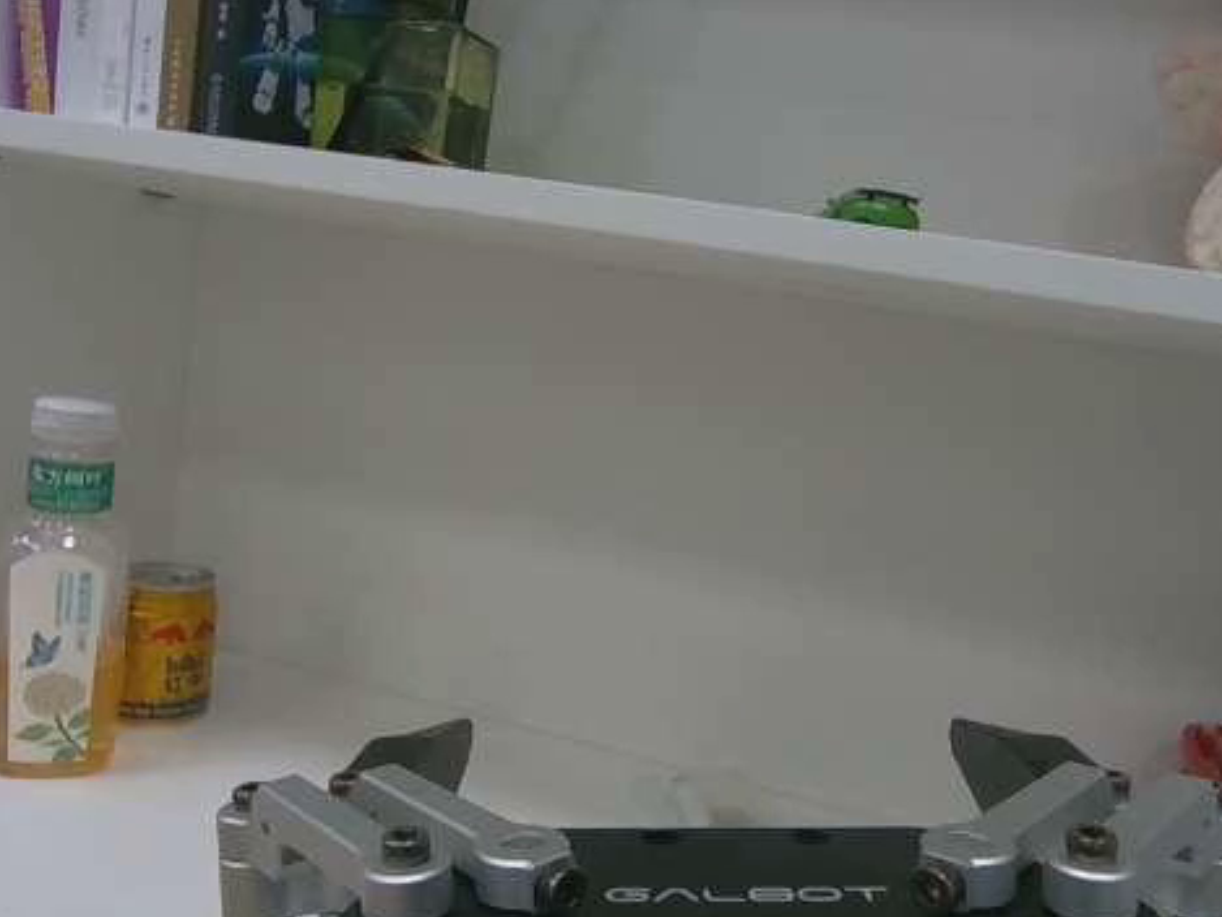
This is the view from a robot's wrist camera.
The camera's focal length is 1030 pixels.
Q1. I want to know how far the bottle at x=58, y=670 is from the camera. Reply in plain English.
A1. From the lens, the bottle at x=58, y=670 is about 54.2 centimeters away.

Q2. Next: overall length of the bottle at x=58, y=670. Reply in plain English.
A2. The longest side of the bottle at x=58, y=670 is approximately 20.3 centimeters.

